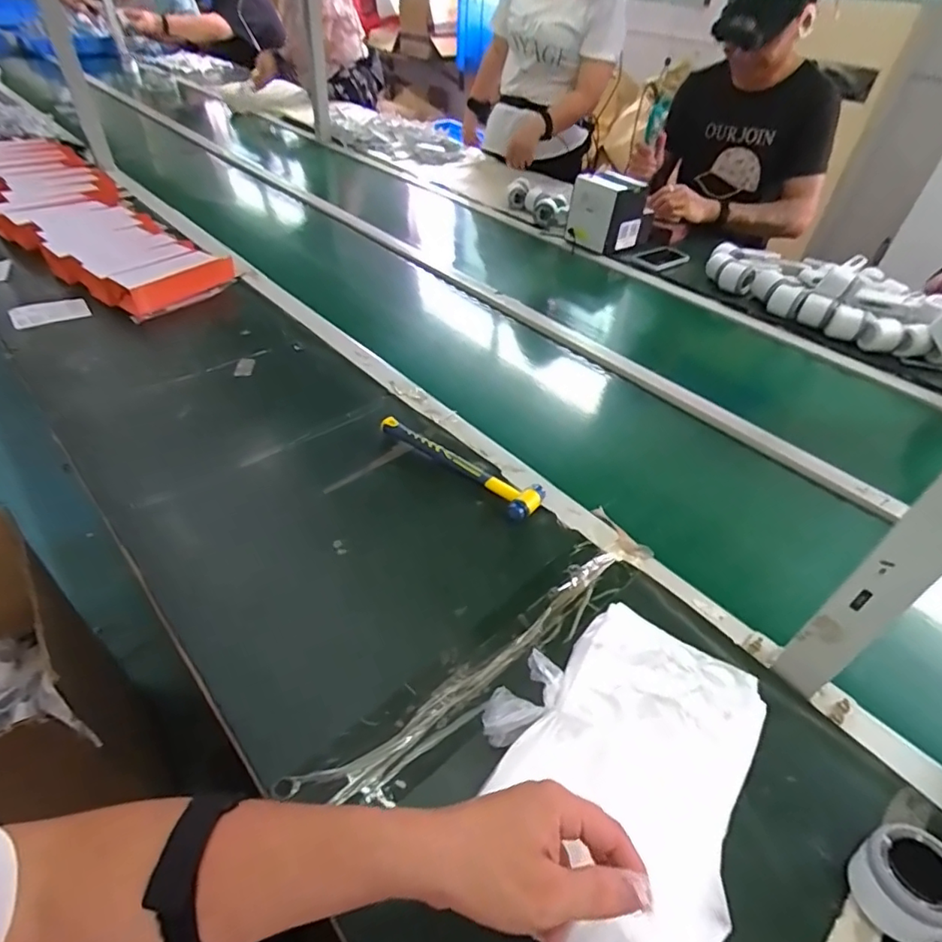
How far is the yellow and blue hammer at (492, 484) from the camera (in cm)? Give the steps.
Opposite edges: (380, 428), (541, 505)
Actual span parallel to the image plane ~ 23.2 cm
Span in the image = sqrt((541 - 380)**2 + (505 - 428)**2) = 178 px
Focal length ~ 540 px
Depth = focal length * actual span / span in the image = 540 * 23.2 / 178 = 70.4 cm
